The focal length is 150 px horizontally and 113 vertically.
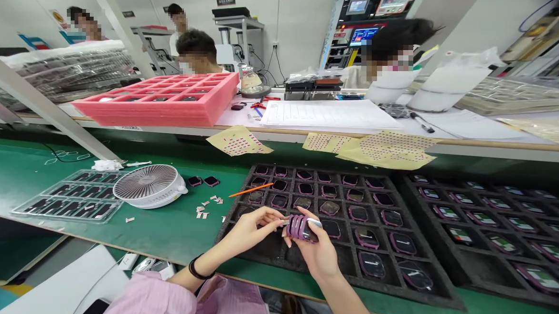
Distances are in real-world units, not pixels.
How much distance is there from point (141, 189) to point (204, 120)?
30.2cm

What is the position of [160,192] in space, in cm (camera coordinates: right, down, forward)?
(-31.9, 12.5, 35.8)

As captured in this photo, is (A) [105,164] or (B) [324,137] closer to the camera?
(B) [324,137]

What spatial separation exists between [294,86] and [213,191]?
0.51 m

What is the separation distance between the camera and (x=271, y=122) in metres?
0.37

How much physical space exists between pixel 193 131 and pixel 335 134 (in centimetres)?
35.3

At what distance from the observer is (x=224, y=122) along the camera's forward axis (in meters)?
0.38

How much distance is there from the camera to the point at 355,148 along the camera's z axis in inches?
15.26

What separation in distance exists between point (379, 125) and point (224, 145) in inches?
14.72

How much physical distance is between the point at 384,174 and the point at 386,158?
181mm

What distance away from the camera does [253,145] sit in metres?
0.41

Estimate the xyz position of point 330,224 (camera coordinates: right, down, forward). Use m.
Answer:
(0.117, 0.212, 0.372)

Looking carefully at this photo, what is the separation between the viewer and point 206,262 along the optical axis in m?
0.22

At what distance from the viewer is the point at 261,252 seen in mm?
300

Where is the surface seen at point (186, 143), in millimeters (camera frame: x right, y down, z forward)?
(-515, -99, 775)

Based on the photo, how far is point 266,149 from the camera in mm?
430

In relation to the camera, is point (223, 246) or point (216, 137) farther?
point (216, 137)

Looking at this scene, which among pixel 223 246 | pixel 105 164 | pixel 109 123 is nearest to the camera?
pixel 223 246

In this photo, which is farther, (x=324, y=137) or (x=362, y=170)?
(x=362, y=170)

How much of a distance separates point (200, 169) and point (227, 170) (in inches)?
4.22

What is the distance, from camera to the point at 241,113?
16.74 inches

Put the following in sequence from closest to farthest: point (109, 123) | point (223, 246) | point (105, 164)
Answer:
point (223, 246), point (109, 123), point (105, 164)

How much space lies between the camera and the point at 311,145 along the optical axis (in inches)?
15.36
